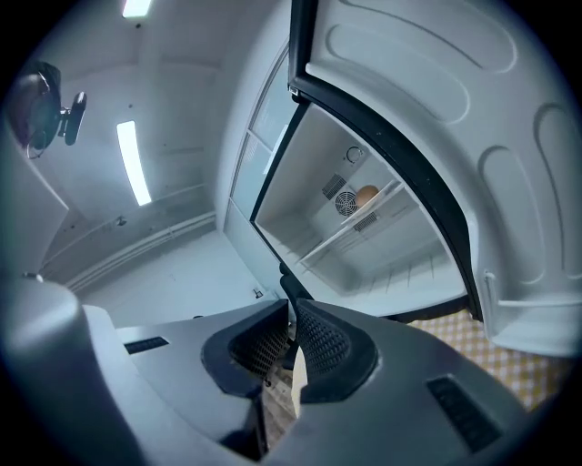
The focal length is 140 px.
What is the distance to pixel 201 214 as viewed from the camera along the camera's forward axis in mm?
2721

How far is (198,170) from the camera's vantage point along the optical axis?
2.335m

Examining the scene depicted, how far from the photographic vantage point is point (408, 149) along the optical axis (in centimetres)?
9.2

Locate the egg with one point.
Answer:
[367,197]

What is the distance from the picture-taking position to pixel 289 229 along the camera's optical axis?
1.616 feet

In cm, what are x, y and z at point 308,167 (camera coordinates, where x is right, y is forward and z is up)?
(4.4, 35.3, 18.0)

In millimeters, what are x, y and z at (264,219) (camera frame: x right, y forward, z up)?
(-95, 452, 47)

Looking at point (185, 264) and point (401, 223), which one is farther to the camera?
point (185, 264)

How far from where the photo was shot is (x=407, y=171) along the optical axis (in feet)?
0.352

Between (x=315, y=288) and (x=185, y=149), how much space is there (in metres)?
2.958

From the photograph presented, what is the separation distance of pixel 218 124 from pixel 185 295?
2924 millimetres

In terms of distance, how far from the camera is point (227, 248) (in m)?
2.819

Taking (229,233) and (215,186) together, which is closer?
(215,186)

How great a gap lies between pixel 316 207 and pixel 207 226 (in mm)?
3101

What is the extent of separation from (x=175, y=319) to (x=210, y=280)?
3.205ft

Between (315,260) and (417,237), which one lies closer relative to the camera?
(417,237)

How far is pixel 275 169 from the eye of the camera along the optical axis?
29.6 centimetres

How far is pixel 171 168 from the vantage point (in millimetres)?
1899
